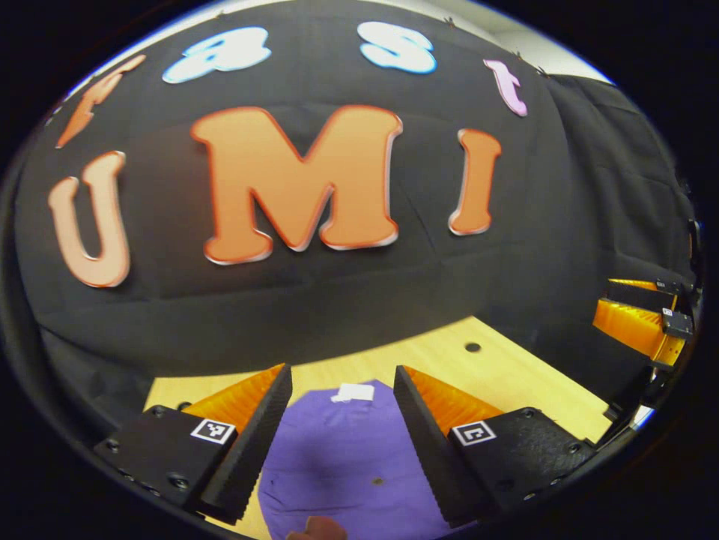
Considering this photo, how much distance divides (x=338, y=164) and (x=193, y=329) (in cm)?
54.3

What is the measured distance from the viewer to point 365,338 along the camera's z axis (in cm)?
65.1

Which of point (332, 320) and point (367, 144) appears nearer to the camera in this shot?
point (367, 144)

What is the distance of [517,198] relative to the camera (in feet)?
2.095

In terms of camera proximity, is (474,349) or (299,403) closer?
(299,403)

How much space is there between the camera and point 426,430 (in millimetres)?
78

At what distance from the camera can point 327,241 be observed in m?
0.475

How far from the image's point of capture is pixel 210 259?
0.413m

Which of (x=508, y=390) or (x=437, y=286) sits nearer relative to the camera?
(x=508, y=390)

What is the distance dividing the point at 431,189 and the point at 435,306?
0.381 m

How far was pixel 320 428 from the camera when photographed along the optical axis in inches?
15.39

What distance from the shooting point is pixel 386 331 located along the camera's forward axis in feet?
2.185

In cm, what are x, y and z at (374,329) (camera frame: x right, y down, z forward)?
(4.4, 18.8, 64.7)

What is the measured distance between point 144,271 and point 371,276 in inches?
21.17

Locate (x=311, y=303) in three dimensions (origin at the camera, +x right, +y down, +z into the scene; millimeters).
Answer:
(-110, 88, 542)

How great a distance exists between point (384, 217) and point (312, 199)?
15.6 centimetres

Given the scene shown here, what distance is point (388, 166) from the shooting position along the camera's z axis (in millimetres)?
453
